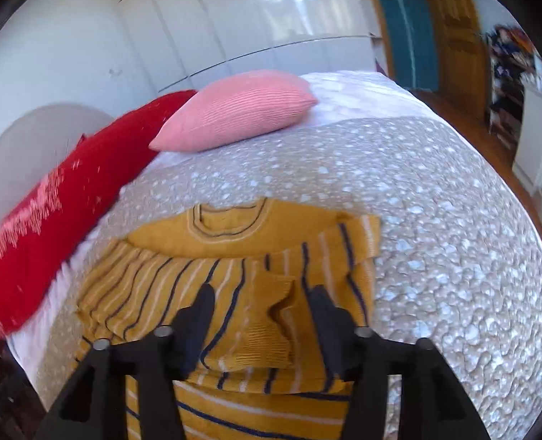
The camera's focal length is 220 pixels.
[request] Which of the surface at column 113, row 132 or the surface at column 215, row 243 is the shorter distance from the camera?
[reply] It looks like the surface at column 215, row 243 is nearer.
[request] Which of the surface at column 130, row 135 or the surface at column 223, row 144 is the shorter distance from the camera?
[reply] It looks like the surface at column 223, row 144 is nearer.
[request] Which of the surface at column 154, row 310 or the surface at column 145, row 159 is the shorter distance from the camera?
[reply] It looks like the surface at column 154, row 310 is nearer.
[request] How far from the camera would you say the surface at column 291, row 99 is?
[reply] Roughly 397 millimeters.
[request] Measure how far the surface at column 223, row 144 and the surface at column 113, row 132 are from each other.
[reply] Around 431 millimeters, point to point.
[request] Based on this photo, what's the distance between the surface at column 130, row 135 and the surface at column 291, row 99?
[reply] It's about 562 millimeters.
